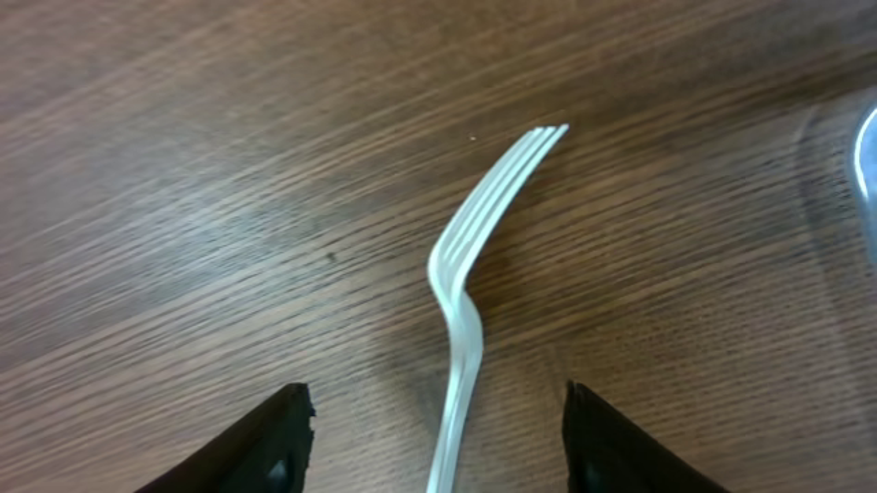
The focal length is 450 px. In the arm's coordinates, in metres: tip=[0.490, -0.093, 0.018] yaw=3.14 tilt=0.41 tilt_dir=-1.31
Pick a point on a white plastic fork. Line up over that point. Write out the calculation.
White plastic fork: at (461, 241)
Going straight down, the gripper lands at: (446, 364)
Gap right in the picture ≈ 0.003 m
Gap up in the picture ≈ 0.034 m
Picture right, in the arm's axes = (cos(yaw), sin(yaw)) = (cos(3.14), sin(3.14)) = (-1.000, 0.002)
Picture up, in the arm's axes = (-sin(yaw), cos(yaw)) = (-0.002, -1.000)
Move = gap right × picture right + gap up × picture up = 0.003 × (-1.000, 0.002) + 0.034 × (-0.002, -1.000) = (-0.003, -0.034) m
New position = tip + move = (0.490, -0.093) + (-0.003, -0.034) = (0.487, -0.127) m
Length of the move = √((-0.003)² + (-0.034)²) = 0.034 m
Lined up to begin with (within 0.02 m)? 0.034 ≥ 0.02, so no
